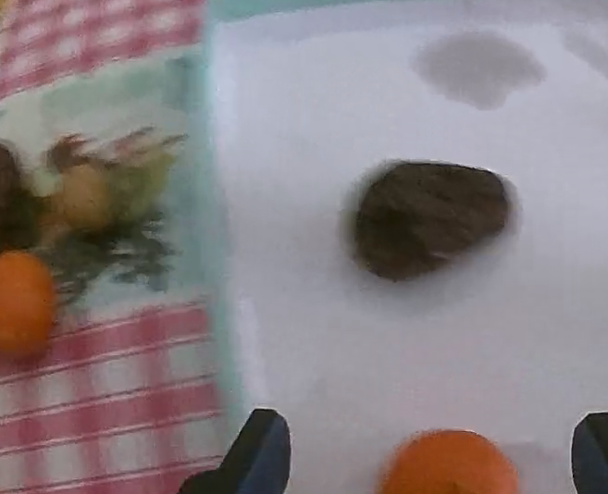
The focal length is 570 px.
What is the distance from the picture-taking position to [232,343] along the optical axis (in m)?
0.16

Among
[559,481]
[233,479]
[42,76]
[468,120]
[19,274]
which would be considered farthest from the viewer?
[42,76]

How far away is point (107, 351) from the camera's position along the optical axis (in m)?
0.19

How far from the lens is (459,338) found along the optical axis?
17.6 centimetres

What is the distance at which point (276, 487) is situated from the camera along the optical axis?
97 millimetres

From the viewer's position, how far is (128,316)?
0.19 m

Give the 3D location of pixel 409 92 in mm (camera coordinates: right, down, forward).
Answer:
(41, -63, 224)

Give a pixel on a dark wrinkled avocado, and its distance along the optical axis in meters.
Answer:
[430,218], 0.163 meters

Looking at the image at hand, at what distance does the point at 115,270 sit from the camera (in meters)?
0.20

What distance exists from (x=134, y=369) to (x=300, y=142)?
0.10 m

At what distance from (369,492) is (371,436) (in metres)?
0.02

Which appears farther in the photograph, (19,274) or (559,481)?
(19,274)

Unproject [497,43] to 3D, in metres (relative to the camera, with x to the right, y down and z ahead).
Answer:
(0.084, -0.094, 0.236)

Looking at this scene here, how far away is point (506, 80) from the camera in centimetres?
22.5

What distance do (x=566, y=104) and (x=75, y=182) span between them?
0.653 ft

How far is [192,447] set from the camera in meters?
0.17

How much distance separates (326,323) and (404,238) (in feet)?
0.13

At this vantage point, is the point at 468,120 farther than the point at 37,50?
No
